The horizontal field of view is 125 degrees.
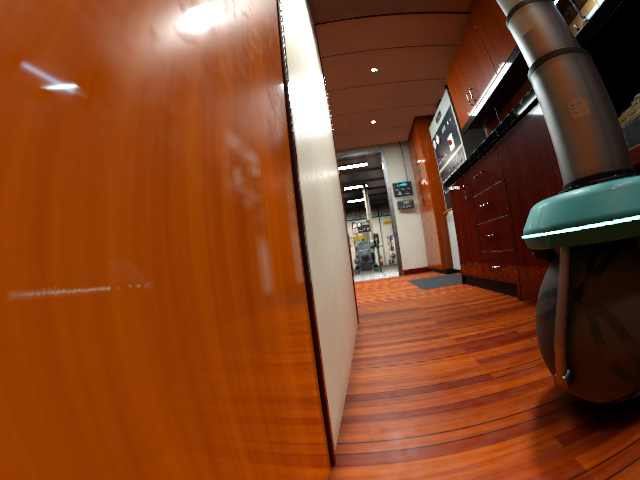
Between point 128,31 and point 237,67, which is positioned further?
point 237,67

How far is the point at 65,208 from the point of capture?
68mm

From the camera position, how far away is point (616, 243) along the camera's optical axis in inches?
11.03

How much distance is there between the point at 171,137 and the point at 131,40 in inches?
2.22

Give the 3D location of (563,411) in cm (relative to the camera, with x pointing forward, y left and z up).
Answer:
(34.0, -45.1, -31.8)

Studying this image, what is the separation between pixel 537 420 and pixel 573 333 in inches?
7.56

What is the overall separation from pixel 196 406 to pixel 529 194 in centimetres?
143.0

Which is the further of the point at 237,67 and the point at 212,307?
the point at 237,67

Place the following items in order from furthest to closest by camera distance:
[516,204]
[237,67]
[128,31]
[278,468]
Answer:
[516,204], [237,67], [278,468], [128,31]

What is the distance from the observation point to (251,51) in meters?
0.276

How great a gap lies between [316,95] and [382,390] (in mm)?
976

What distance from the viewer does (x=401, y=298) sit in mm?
2141

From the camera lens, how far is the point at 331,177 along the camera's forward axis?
1.081m

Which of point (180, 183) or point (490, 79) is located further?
point (490, 79)

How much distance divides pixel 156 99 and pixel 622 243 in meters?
0.564

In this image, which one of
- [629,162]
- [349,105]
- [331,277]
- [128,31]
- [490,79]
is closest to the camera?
[128,31]

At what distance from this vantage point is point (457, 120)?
96.54 inches

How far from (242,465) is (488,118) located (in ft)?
9.074

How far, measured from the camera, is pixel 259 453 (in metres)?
0.168

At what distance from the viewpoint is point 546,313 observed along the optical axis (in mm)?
379

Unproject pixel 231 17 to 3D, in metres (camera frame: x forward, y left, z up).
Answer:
(0.219, 0.087, 0.217)

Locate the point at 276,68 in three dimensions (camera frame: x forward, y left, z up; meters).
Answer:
(0.390, 0.066, 0.262)

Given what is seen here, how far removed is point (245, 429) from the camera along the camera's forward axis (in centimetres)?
15.9
